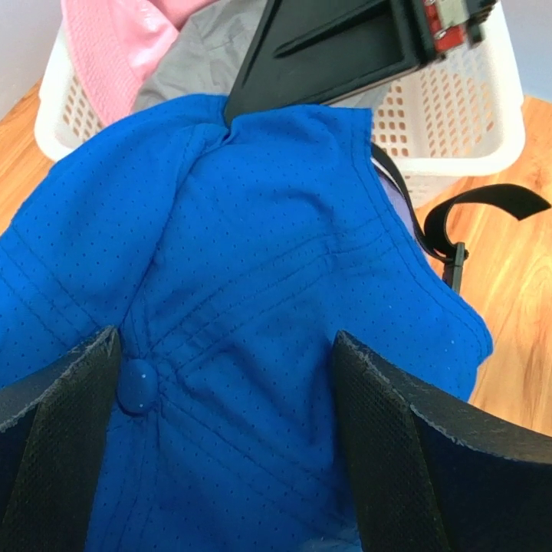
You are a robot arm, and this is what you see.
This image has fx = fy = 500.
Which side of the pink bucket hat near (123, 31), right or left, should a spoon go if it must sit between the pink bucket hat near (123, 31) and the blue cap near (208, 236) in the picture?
Right
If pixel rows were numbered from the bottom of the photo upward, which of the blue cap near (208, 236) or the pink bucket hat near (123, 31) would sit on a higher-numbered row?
The pink bucket hat
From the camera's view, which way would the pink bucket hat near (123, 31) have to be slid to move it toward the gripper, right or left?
Right
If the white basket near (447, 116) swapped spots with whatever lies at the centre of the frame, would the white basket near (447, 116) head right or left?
Left
